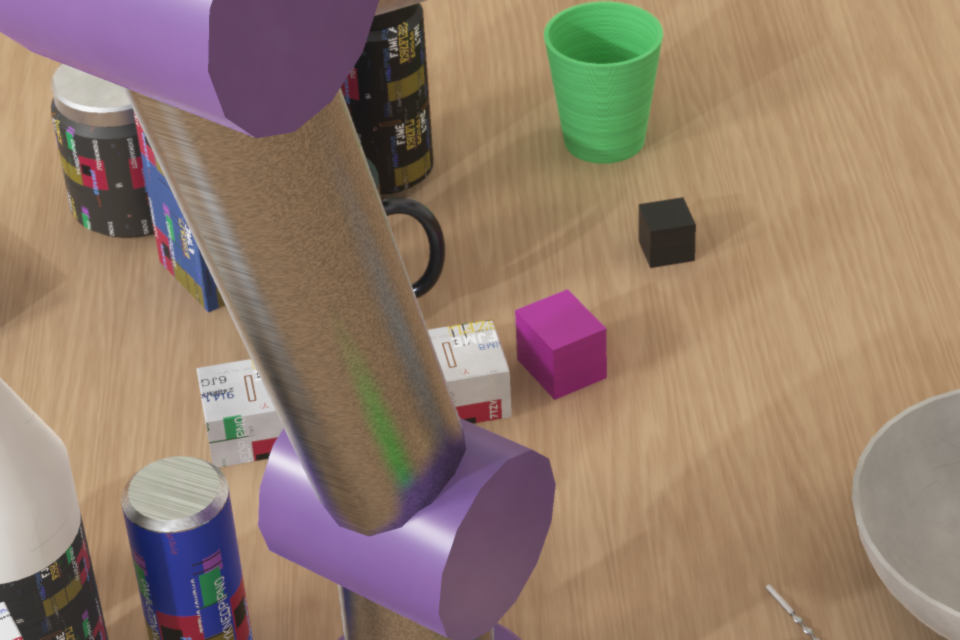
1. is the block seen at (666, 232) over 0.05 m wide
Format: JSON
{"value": false}
